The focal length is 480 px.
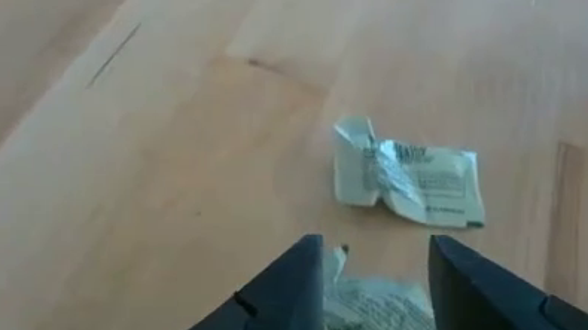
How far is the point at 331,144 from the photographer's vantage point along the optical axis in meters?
0.17

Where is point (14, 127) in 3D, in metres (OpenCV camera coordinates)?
(-0.091, -0.012, 0.168)

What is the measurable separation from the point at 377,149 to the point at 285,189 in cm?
3.3

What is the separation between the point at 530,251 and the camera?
151 millimetres

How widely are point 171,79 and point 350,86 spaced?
2.57 inches

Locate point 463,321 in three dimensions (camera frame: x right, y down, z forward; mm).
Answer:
(30, 27, 82)

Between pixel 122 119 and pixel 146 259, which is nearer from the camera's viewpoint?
pixel 146 259

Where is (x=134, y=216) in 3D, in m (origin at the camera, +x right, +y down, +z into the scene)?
(-0.048, 0.016, 0.153)

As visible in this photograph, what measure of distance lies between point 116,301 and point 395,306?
0.08 metres

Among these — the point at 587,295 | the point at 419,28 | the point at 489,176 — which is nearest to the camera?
the point at 587,295

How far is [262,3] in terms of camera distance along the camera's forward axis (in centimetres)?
20.4

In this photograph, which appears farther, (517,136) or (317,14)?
(317,14)

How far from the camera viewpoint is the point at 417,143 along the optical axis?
17.2 cm

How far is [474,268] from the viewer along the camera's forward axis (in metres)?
0.08

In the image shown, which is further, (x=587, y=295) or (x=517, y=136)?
(x=517, y=136)

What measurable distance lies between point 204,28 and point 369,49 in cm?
6.5

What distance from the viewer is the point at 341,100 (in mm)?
180

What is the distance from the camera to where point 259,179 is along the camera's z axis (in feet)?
0.53

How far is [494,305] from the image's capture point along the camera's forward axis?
69 millimetres

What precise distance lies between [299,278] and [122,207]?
0.09m

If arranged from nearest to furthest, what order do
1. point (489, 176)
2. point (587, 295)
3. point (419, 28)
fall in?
point (587, 295) → point (489, 176) → point (419, 28)

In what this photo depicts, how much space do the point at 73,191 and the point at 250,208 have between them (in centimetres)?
5.5

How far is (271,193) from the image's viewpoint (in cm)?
15.9
